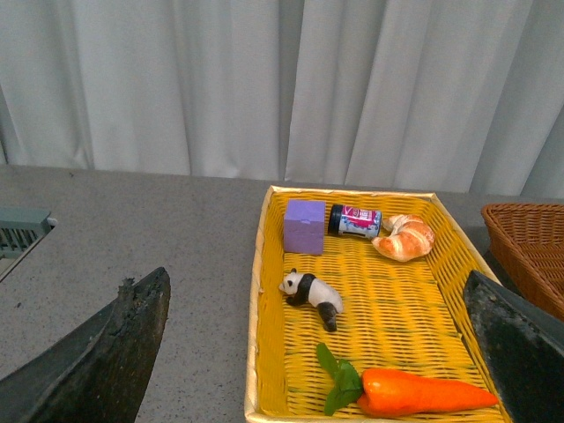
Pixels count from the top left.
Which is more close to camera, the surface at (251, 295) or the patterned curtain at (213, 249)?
I'd need a view that shows the patterned curtain, and this one doesn't.
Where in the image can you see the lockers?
The camera can't see the lockers from here.
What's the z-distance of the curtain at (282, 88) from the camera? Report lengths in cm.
64.5 centimetres
